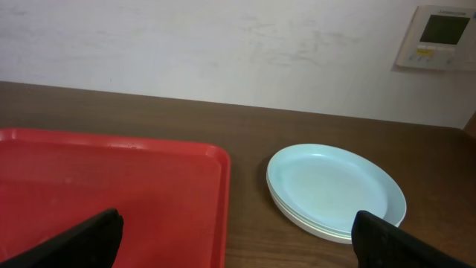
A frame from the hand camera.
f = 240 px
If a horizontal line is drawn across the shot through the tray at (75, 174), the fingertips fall below it.
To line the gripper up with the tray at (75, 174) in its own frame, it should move 9.2 inches left and 5.0 inches down.
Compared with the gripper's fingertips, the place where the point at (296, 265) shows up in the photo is lower.
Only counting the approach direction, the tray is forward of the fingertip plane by 8.5 inches.
